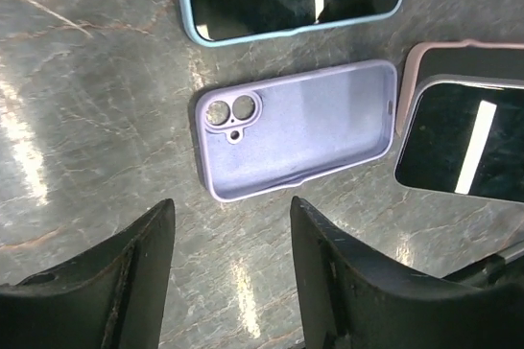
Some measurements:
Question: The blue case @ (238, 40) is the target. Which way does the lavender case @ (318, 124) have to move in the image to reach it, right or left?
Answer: left

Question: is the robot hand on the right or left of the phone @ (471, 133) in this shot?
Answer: left

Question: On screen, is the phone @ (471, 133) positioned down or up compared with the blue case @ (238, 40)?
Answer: down

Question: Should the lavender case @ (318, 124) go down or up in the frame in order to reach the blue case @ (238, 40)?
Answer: up

